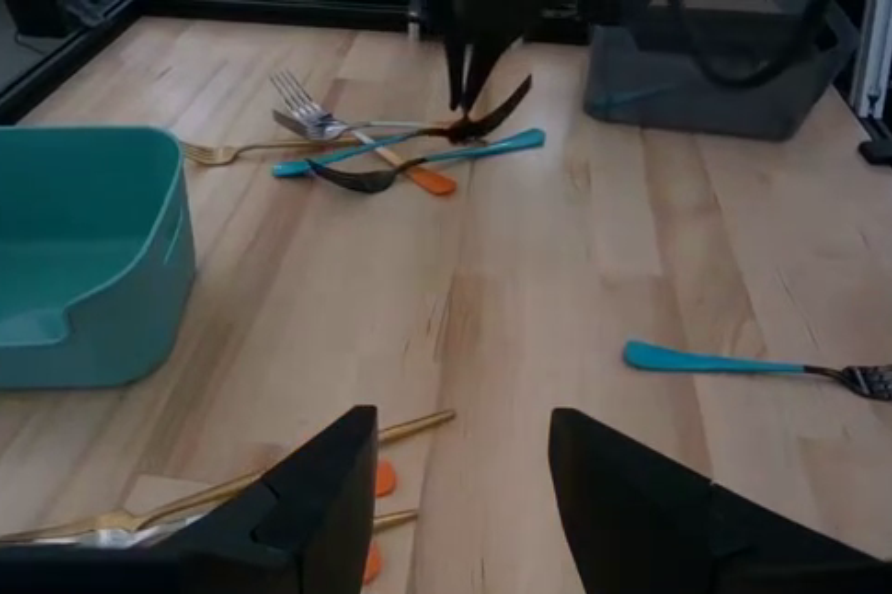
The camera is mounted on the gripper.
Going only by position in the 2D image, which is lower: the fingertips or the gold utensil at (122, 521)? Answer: The gold utensil at (122, 521).
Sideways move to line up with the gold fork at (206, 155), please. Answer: Left by 6.9 in.
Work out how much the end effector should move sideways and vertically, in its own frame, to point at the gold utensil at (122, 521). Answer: Left by 5.6 in / down by 4.4 in.
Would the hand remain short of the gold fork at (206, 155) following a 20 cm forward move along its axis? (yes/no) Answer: Yes.
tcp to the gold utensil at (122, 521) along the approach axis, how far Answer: 4.8 in.
